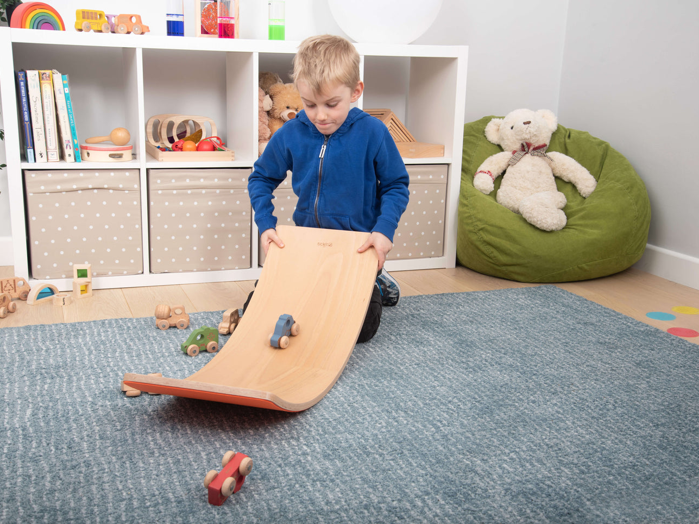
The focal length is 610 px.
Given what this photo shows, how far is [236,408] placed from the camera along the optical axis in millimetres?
1038

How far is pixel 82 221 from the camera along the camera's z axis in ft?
5.38

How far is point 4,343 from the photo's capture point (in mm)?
1271

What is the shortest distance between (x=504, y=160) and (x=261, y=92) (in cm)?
85

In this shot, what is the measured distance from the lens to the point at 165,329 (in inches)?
54.7

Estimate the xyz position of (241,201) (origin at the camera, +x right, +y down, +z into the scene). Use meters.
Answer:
(-0.32, -0.18, 1.79)

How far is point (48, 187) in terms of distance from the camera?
1593mm

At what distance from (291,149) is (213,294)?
0.52 metres

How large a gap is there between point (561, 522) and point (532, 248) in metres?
1.15

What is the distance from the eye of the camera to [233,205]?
5.84 feet

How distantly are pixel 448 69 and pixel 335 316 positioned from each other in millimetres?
1077

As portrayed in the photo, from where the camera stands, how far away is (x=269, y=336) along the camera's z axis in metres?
1.21

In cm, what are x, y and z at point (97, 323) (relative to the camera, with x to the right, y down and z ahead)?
(-59, 14, 141)

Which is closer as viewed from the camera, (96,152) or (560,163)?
(96,152)

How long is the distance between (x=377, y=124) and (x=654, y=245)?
1.21m

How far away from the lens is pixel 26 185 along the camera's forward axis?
62.1 inches

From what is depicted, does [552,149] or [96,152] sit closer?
[96,152]

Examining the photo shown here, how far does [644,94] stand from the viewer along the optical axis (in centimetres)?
207

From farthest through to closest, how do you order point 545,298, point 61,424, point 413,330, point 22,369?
point 545,298
point 413,330
point 22,369
point 61,424

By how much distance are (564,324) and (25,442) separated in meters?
1.19

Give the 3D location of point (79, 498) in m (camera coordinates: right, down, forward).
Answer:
(-0.35, 0.31, 0.78)

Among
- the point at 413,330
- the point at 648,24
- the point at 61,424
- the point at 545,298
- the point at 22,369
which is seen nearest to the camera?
the point at 61,424
